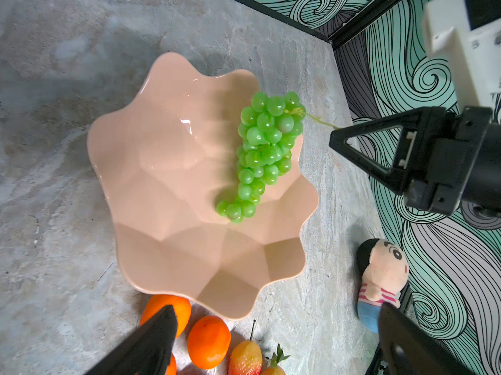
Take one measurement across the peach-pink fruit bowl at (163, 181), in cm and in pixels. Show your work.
Physical size ~ 23.8 cm
Opposite edges: (170, 52), (242, 318)
Size in pixels = sqrt((242 - 170)**2 + (318 - 52)**2) = 276 px
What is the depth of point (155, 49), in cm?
25.3
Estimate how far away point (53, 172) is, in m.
0.177
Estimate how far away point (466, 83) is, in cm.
14.7
